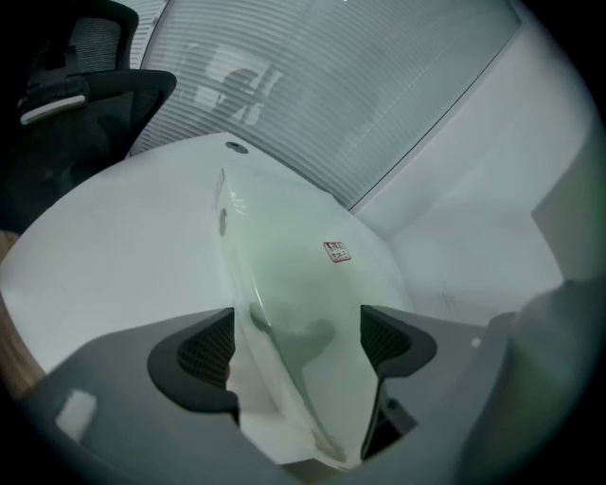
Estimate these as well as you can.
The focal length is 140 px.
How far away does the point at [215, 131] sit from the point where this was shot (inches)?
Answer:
~15.0 inches
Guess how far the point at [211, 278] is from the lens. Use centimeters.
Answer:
~13.5 centimeters
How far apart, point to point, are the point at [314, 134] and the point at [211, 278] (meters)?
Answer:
~0.494 meters
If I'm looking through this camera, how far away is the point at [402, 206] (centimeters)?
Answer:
~54.7 centimeters
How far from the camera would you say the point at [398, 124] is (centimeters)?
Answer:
~34.9 centimeters
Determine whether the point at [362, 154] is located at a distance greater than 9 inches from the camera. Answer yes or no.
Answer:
yes
